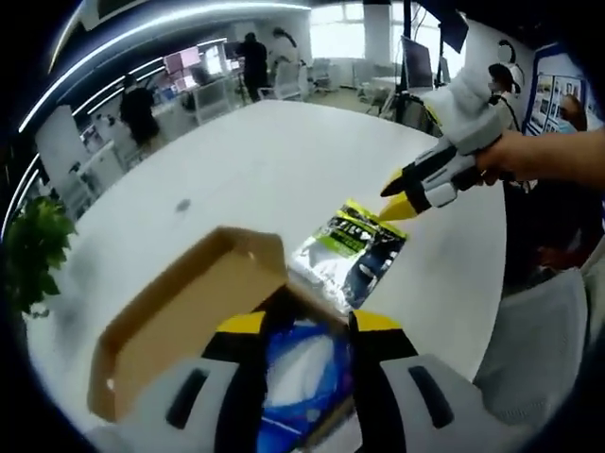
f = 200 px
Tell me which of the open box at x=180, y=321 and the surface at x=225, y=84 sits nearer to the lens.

the open box at x=180, y=321

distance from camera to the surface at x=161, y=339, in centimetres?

~17.4 centimetres

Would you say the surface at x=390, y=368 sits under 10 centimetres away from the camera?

yes

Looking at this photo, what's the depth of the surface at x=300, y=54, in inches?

~86.1 inches

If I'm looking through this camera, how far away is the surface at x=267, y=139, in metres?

~0.554 metres

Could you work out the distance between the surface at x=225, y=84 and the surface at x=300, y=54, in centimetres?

~126.3 centimetres

